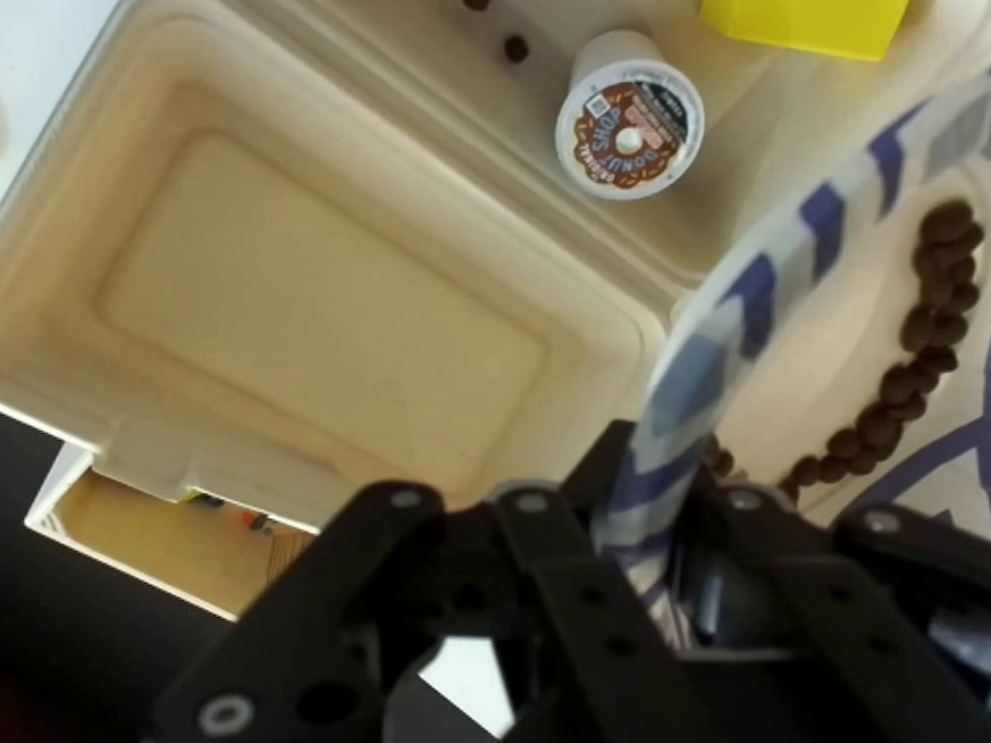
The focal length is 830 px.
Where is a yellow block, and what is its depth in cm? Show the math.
Position in the image: (817, 13)
Opposite edges: (702, 17), (900, 17)
Apparent size = 900 - 702 = 198 px
Real size ~ 6.7 cm
Distance = focal length * real size / apparent size = 830 * 6.7 / 198 = 28.1 cm
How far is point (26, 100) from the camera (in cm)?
31.4
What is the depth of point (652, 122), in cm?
28.0
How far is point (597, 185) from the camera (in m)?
0.294
